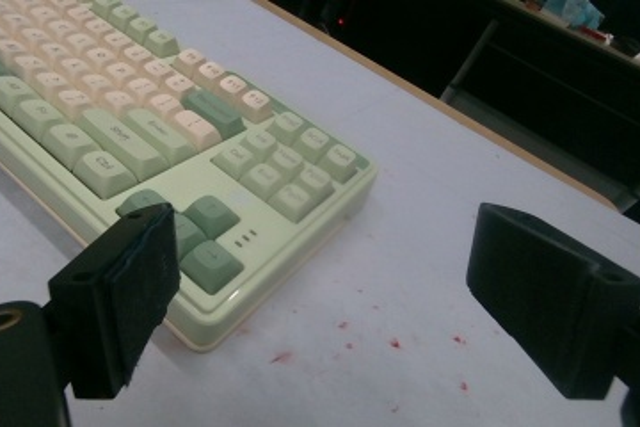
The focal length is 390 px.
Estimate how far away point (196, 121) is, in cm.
21.1
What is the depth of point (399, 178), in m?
0.30
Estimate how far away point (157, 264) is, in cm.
8.5
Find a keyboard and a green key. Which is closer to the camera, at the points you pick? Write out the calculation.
Keyboard: pixel (120, 121), depth ≈ 19.5 cm
Green key: pixel (210, 265), depth ≈ 15.1 cm
Compare the depths: 15.1 < 19.5
Closer: green key
